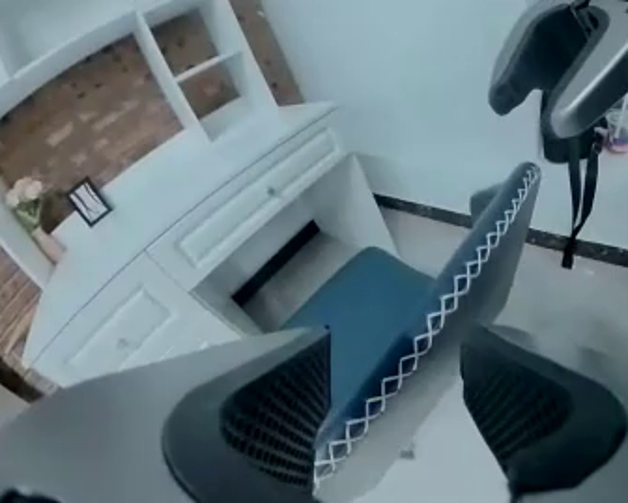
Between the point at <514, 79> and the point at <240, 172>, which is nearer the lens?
the point at <514, 79>
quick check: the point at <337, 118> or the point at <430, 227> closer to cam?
the point at <337, 118>
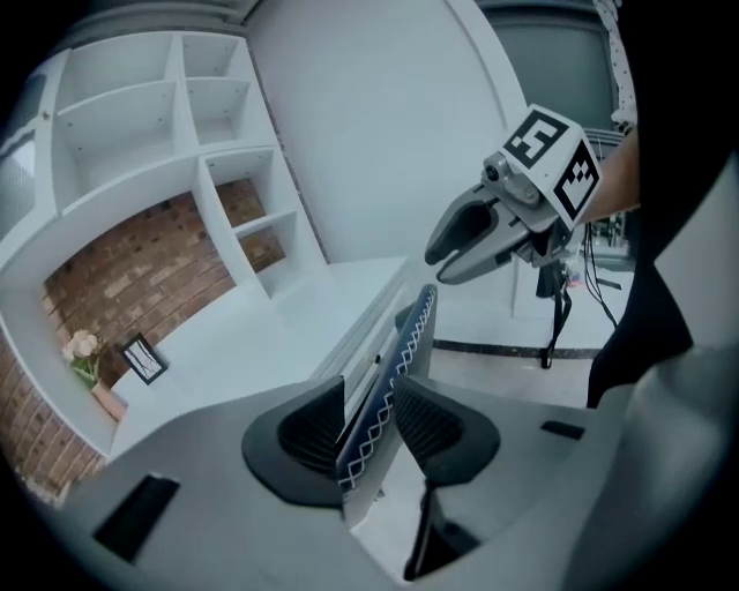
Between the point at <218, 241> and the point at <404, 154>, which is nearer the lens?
the point at <218, 241>
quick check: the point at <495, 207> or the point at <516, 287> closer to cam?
the point at <495, 207>
